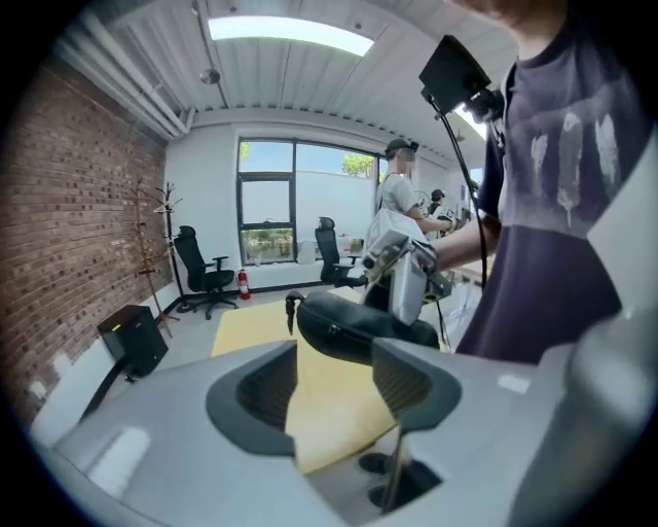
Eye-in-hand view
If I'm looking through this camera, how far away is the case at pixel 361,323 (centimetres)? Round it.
13 centimetres
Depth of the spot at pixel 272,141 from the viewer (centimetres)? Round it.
209 centimetres
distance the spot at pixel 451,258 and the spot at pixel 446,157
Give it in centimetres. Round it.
441 centimetres
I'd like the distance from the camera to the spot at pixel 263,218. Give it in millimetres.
2383 millimetres
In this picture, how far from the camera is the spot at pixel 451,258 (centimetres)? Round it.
25 centimetres
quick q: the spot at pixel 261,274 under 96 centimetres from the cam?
no
